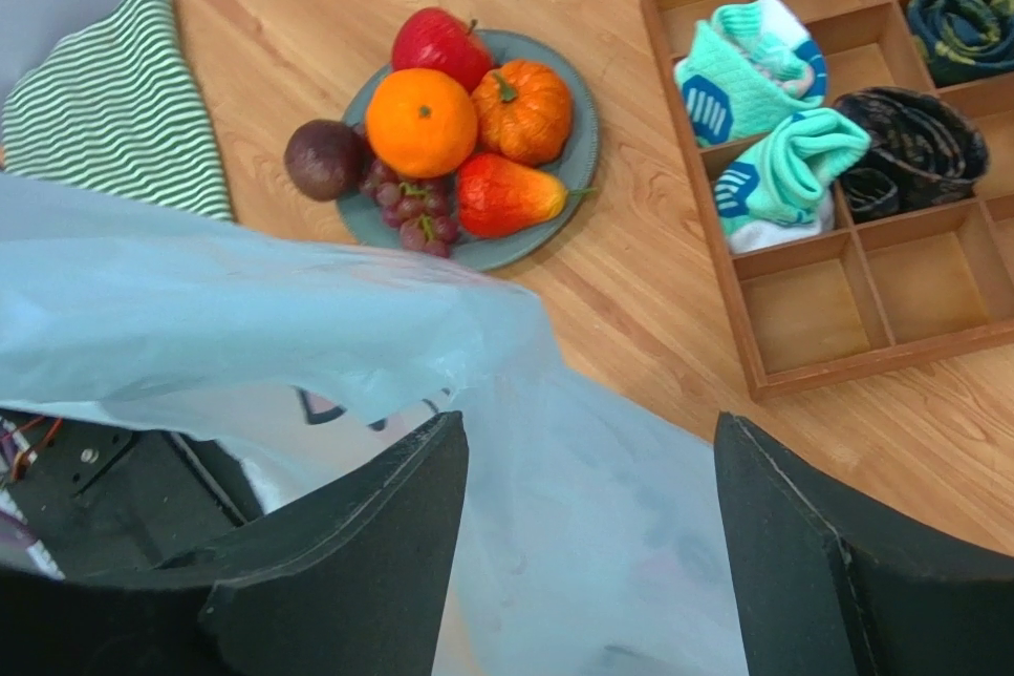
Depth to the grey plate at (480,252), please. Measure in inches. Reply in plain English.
It's roughly 20.3 in from the lens.
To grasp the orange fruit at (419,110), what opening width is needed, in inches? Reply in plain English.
Probably around 3.0 in.
